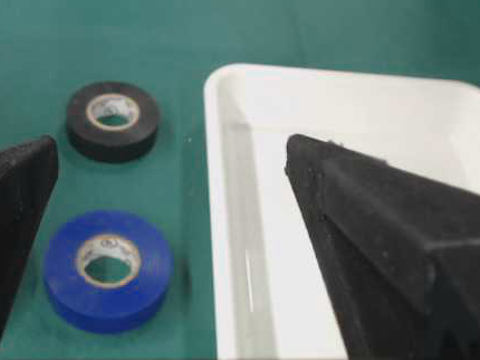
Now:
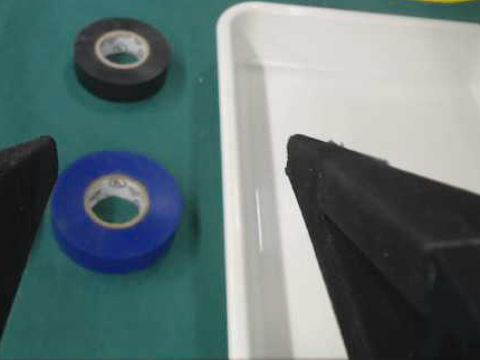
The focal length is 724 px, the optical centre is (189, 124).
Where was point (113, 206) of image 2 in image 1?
[105, 266]
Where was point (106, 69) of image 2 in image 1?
[97, 132]
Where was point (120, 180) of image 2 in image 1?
[111, 240]
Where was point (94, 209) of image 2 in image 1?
[86, 269]
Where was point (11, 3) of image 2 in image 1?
[5, 69]
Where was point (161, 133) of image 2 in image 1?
[151, 193]
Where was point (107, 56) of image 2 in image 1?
[98, 118]
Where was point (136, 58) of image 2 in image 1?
[127, 120]
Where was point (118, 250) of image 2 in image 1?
[110, 310]
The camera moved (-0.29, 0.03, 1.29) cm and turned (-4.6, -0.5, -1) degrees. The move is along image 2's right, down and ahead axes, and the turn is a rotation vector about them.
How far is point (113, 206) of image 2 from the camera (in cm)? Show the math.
Same point in image 1: (105, 266)
Lens distortion: small
Without the rotation = (105, 266) rotated by (4.6, 0.5, 1) degrees = (110, 205)
Shift in x = 110 - 113 = -3 px, too small to triangulate
Estimated depth: about 42.7 cm
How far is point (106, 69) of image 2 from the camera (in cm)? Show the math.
Same point in image 1: (97, 132)
Lens distortion: small
Without the rotation = (97, 132) rotated by (4.6, 0.5, 1) degrees = (104, 72)
Shift in y = 72 - 69 = 3 px, too small to triangulate
Estimated depth: about 47.5 cm
